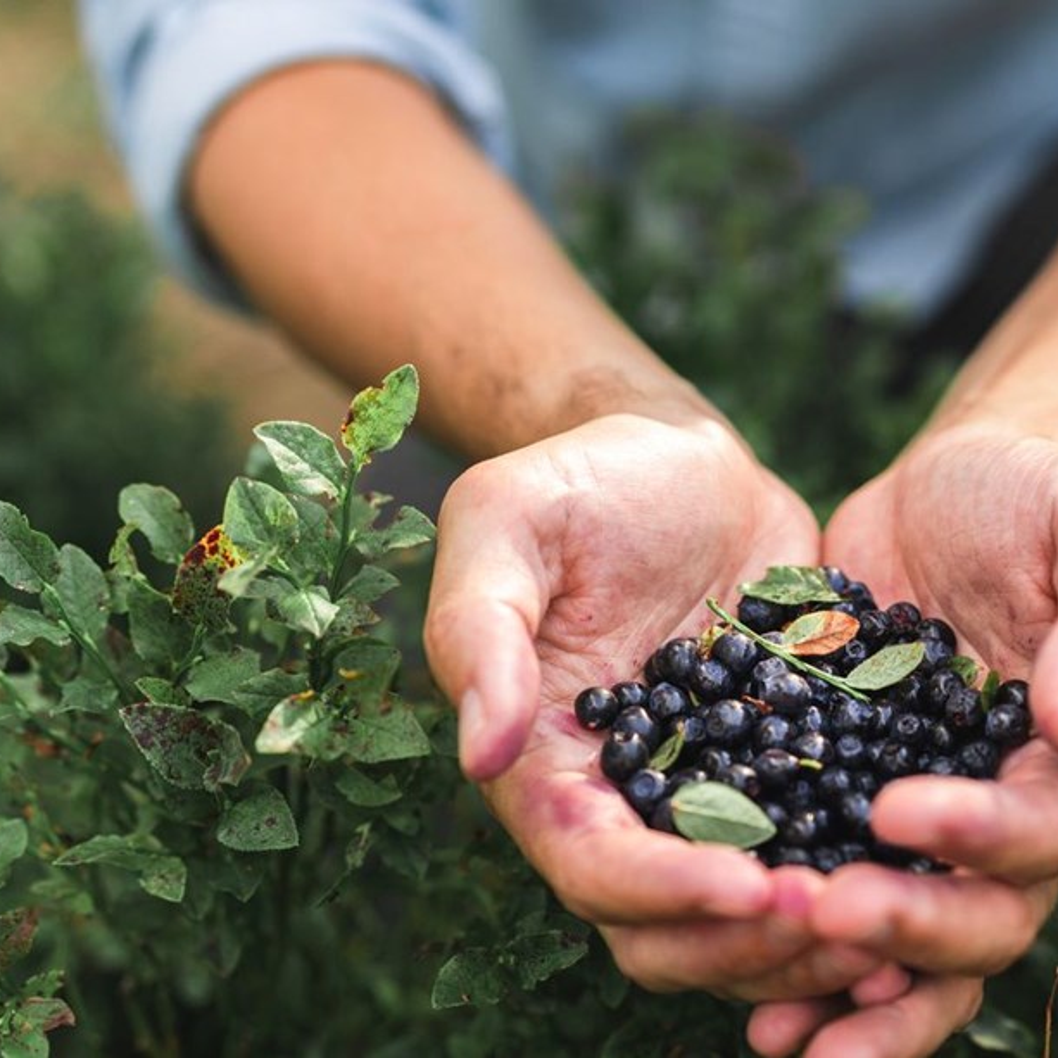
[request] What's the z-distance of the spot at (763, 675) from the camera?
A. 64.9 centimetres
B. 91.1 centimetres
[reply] A. 64.9 centimetres
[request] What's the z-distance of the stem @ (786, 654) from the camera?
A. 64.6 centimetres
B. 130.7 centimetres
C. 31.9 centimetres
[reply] A. 64.6 centimetres
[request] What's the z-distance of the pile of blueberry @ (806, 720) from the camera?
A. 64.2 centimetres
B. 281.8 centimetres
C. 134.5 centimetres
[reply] A. 64.2 centimetres
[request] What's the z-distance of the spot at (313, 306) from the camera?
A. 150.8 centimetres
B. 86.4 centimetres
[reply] B. 86.4 centimetres
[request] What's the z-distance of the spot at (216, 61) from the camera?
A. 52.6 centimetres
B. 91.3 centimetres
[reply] B. 91.3 centimetres
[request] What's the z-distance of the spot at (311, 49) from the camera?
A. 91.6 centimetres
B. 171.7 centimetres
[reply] A. 91.6 centimetres
